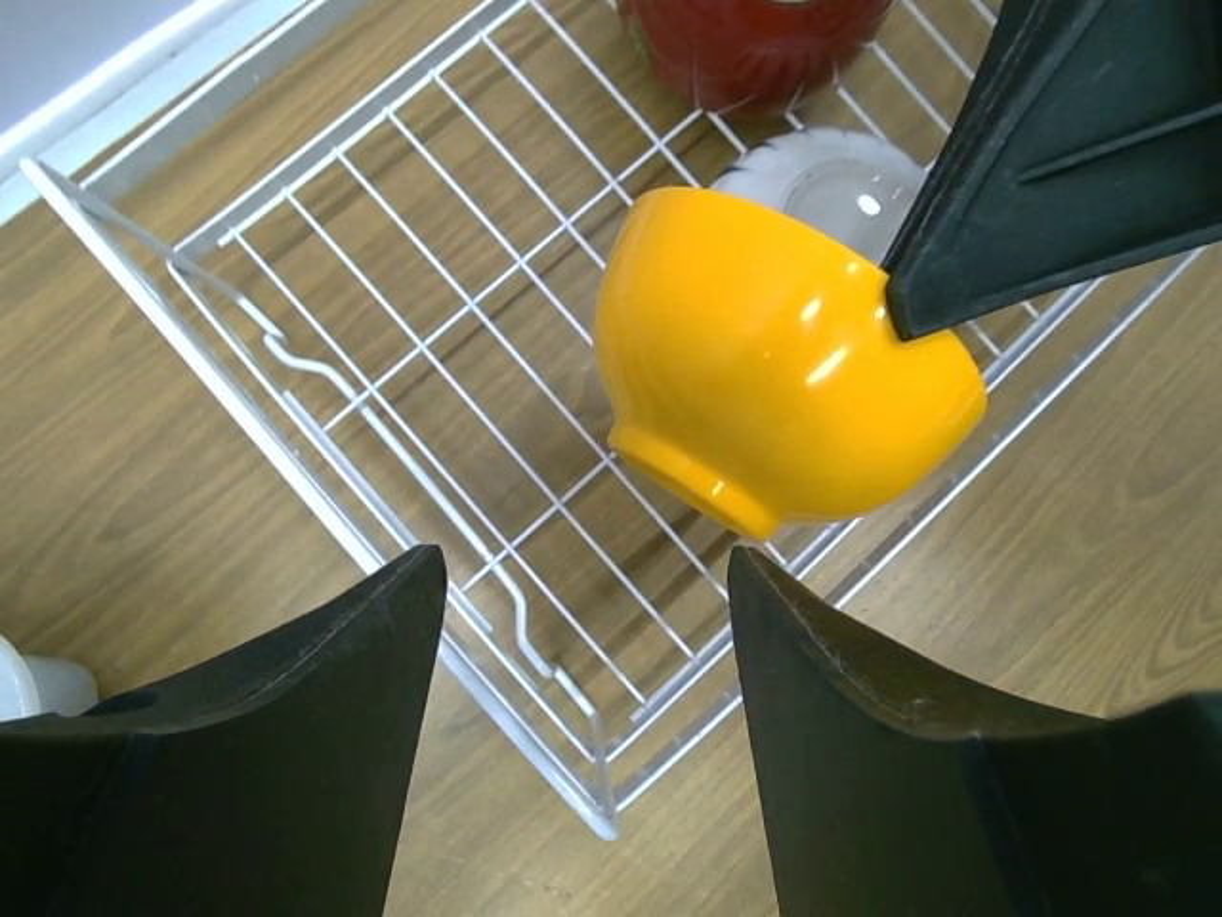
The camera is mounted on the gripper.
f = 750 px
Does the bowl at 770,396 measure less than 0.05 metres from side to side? no
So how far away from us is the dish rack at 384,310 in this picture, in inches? 13.7 inches
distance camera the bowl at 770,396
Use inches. 6.5 inches
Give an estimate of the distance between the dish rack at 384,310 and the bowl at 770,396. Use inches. 9.4 inches
